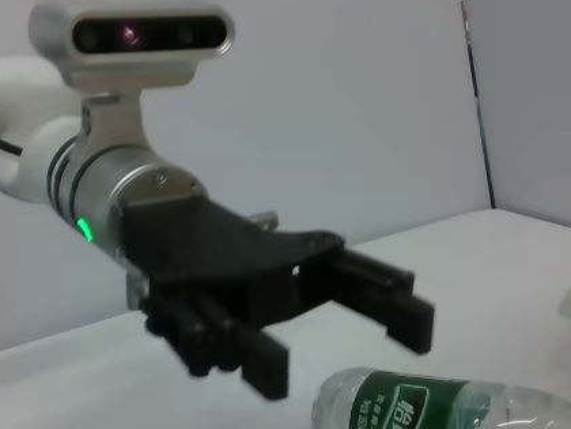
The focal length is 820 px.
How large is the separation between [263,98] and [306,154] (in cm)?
7.7

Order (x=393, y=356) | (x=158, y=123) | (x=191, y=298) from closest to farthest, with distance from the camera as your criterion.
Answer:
(x=191, y=298) → (x=393, y=356) → (x=158, y=123)

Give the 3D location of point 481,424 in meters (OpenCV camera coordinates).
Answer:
(0.092, 0.098, 0.390)

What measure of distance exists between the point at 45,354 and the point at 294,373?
280 millimetres

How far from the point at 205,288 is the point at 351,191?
596mm

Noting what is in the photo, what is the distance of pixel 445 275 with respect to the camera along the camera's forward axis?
2.492 feet

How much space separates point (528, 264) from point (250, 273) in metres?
0.48

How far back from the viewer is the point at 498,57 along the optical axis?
0.88 metres

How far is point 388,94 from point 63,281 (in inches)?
15.74

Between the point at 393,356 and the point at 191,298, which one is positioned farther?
the point at 393,356

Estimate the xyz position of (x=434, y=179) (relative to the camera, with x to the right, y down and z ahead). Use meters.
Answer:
(0.167, -0.039, 0.940)

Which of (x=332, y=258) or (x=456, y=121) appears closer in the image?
(x=332, y=258)

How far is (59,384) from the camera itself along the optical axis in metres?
0.69

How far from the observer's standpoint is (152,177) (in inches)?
15.79

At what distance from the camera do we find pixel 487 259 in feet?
2.57

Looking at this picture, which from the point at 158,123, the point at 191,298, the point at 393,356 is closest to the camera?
the point at 191,298

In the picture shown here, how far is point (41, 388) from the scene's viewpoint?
2.257 feet

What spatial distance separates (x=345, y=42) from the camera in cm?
88.2

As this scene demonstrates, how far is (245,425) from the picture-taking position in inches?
21.55

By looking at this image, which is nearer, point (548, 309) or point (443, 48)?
point (548, 309)

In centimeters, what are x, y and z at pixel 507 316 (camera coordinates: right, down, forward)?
(17.0, 7.8, 64.0)

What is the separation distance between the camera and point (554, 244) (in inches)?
30.92

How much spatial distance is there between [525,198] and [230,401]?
1.487 feet
